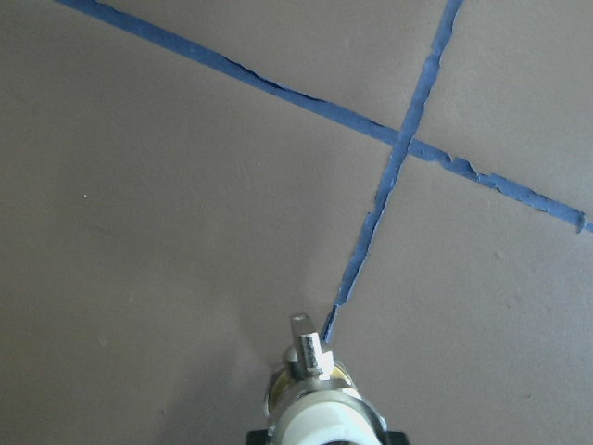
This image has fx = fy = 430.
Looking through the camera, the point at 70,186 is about 9 inches away.
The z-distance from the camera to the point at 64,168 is 9 inches.
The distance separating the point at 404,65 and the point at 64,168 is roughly 8 inches.
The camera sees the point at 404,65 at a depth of 10 inches.
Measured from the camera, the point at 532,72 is 11 inches away.
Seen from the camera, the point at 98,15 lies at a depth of 10 inches.
